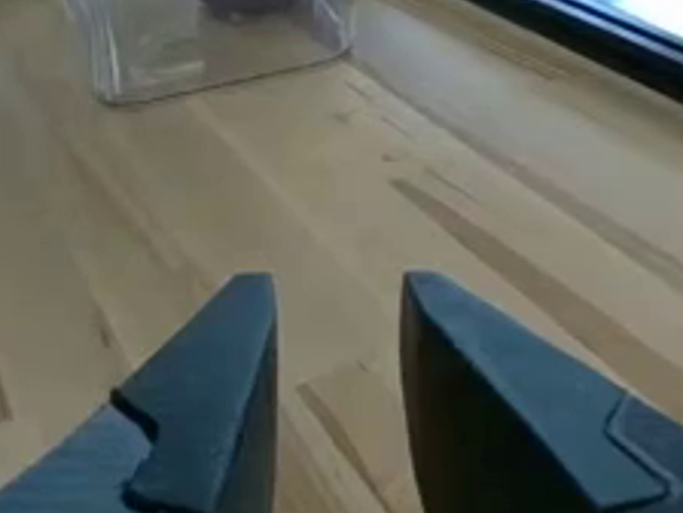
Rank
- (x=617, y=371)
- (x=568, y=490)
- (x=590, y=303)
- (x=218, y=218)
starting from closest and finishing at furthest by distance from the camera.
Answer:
(x=568, y=490) < (x=617, y=371) < (x=590, y=303) < (x=218, y=218)

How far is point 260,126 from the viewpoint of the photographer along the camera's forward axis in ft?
1.617

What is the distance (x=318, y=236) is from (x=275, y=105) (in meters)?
0.122

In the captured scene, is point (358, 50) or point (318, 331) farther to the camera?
point (358, 50)

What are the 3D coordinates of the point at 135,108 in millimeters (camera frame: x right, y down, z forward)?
(-111, -80, 523)

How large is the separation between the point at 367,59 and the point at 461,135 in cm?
10.2

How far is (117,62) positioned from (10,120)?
2.66 inches

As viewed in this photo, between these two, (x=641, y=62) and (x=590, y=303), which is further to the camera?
(x=641, y=62)

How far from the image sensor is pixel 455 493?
0.295ft

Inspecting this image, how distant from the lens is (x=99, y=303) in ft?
1.278

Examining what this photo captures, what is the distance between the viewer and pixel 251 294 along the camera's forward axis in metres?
0.100

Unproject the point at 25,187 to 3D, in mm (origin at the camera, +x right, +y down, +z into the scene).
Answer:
(-153, -33, 468)

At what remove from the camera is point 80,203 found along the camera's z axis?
45.0cm

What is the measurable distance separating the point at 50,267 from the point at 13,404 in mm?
80

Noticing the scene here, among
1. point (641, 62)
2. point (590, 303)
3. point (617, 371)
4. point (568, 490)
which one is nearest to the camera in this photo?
point (568, 490)

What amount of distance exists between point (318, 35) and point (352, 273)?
20.4 centimetres

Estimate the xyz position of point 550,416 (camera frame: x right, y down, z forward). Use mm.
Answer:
(15, 11, 76)

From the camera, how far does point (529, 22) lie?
0.550 m

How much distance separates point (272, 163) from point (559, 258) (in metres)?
0.145

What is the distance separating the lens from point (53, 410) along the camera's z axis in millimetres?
345

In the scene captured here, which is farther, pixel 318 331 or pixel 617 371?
pixel 318 331

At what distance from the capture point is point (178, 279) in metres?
0.398

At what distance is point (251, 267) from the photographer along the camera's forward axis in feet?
1.308
